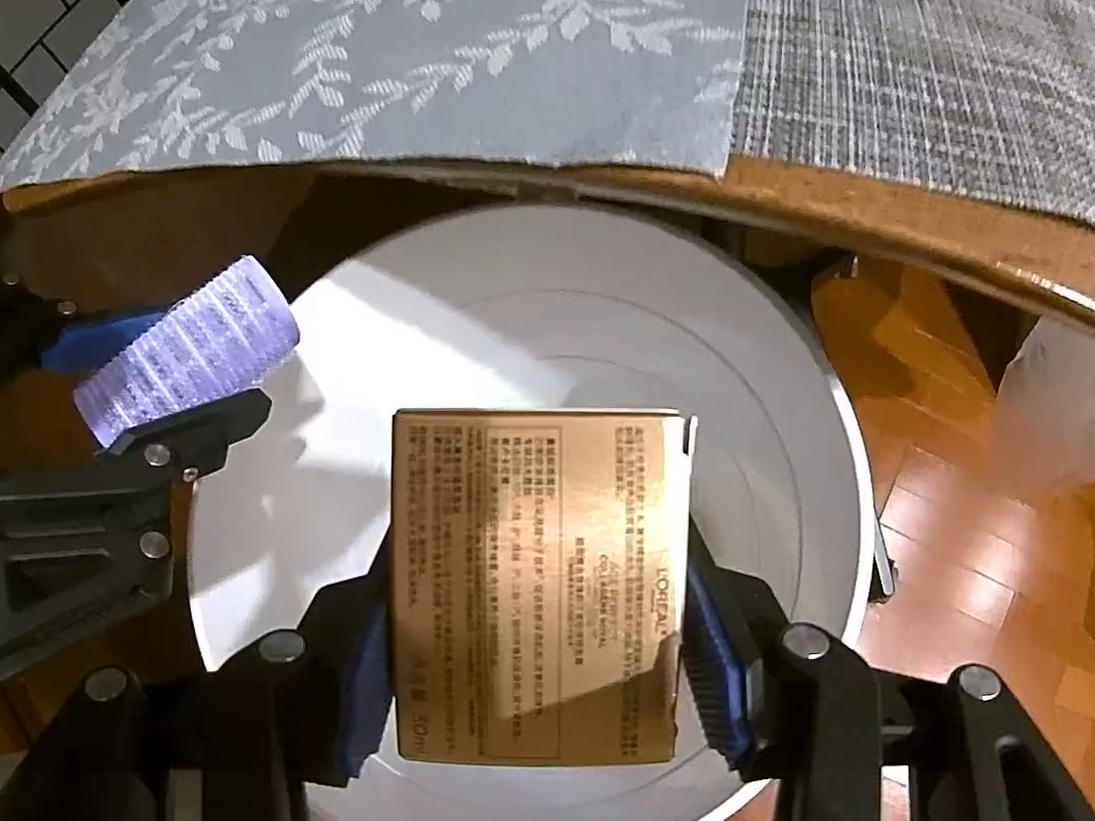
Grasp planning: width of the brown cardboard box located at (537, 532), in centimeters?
4.4cm
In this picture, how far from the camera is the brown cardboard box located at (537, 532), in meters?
Around 0.089m.
